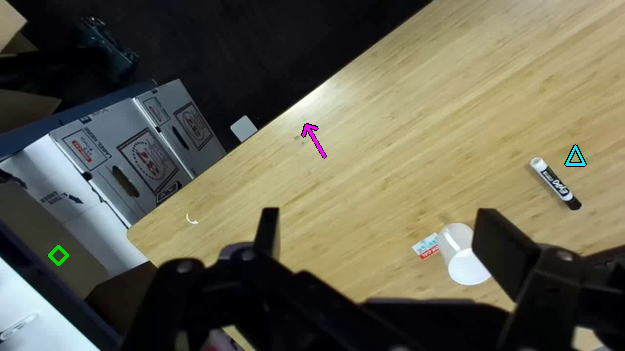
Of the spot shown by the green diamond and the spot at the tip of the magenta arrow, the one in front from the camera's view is the spot at the tip of the magenta arrow.
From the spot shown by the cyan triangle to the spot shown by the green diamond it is 0.979 meters.
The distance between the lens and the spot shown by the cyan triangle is 0.581 meters.
